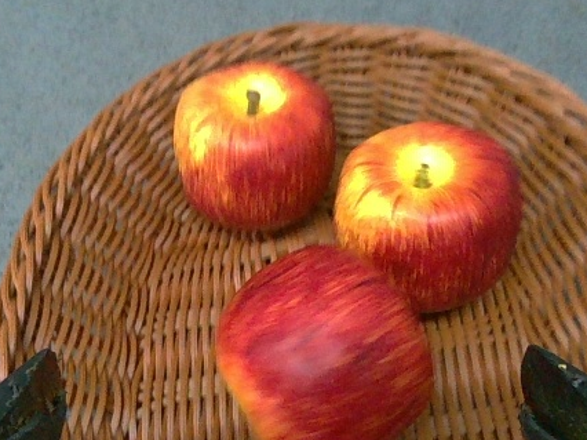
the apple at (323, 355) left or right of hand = right
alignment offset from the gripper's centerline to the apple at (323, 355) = right by 17 mm, then down by 36 mm
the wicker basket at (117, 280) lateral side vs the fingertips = left
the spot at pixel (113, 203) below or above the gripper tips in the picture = above
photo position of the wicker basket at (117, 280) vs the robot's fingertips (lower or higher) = higher
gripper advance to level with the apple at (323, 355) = 41 mm
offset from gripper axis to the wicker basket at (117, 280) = left by 59 mm, then down by 71 mm
